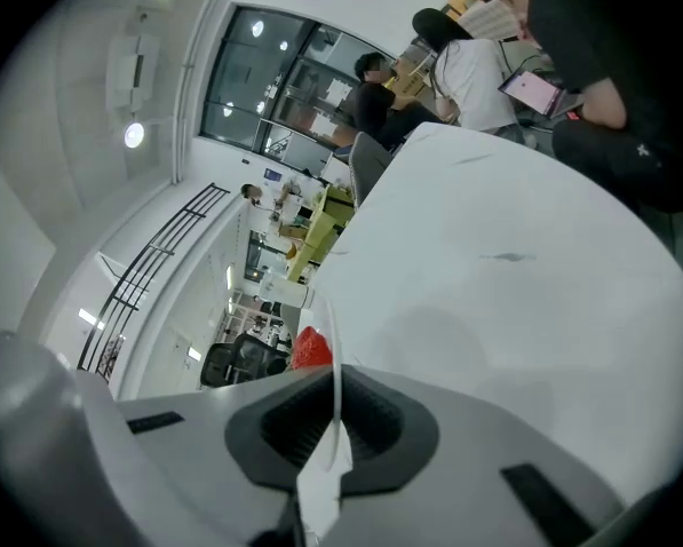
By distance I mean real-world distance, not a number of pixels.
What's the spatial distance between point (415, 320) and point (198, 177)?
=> 638.6 cm
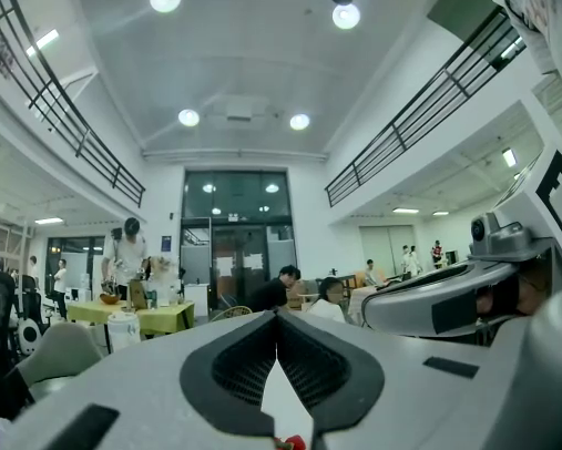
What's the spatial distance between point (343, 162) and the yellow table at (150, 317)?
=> 584.5 cm
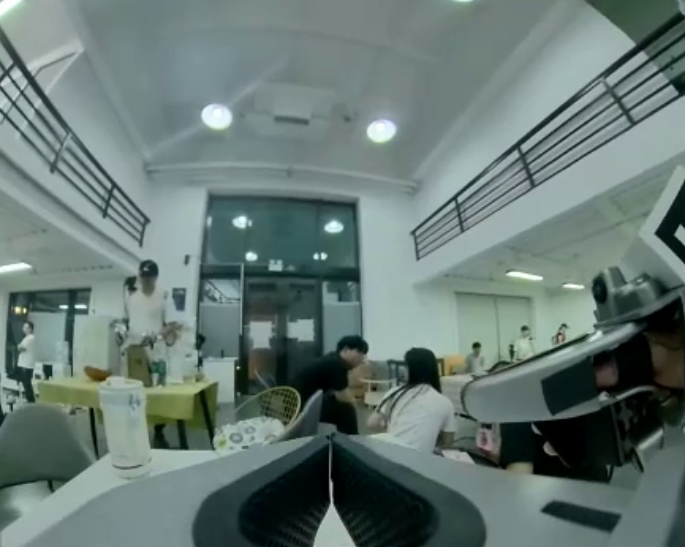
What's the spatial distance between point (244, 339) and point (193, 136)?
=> 434.4 cm
